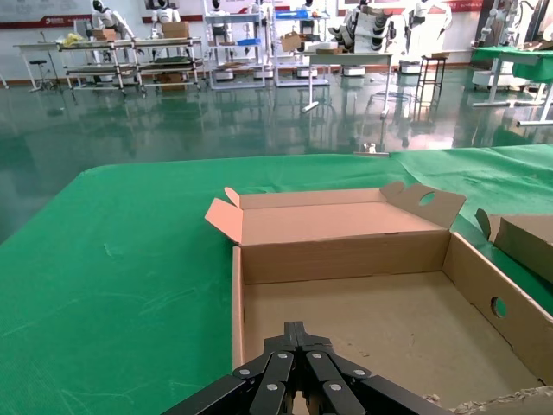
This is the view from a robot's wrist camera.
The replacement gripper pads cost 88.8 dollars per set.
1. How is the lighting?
Bright and even
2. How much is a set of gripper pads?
A set of gripper pads costs 88.8 dollars.
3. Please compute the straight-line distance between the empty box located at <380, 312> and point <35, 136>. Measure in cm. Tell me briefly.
It's about 405 cm.
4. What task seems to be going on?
A gripper seems to be working with an open cardboard box.
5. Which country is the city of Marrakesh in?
Morocco
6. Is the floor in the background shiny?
Yes, it's shiny.
